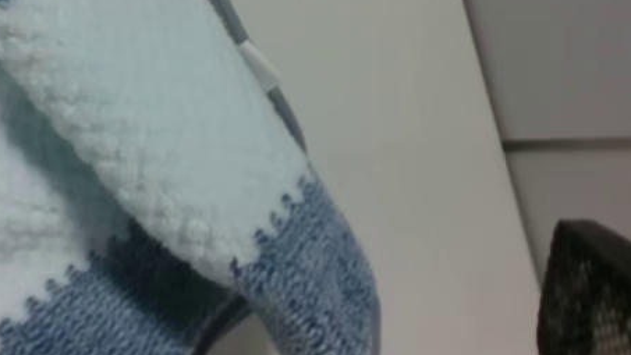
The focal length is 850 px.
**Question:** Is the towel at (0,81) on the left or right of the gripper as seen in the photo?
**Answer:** Left.

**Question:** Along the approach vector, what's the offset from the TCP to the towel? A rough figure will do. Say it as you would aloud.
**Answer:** One hundred eleven millimetres.

